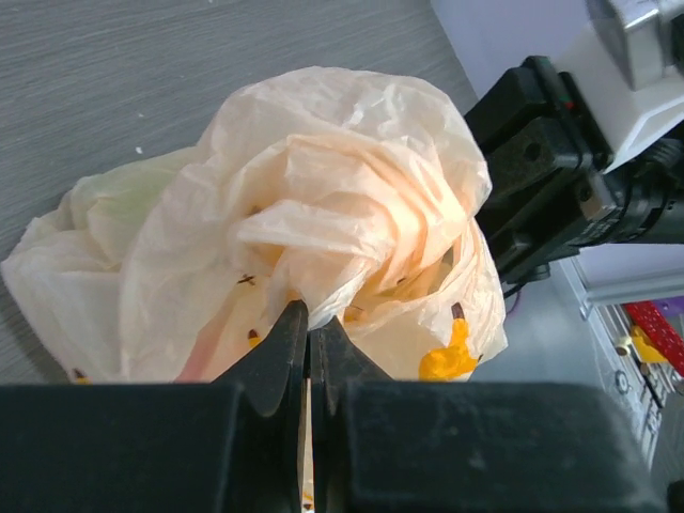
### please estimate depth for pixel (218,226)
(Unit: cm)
15.5

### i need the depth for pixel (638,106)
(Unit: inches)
6.9

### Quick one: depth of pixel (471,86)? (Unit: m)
0.698

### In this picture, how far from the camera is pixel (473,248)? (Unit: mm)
167

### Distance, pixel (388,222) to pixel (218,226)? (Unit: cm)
5.8

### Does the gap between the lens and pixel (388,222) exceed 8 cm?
yes

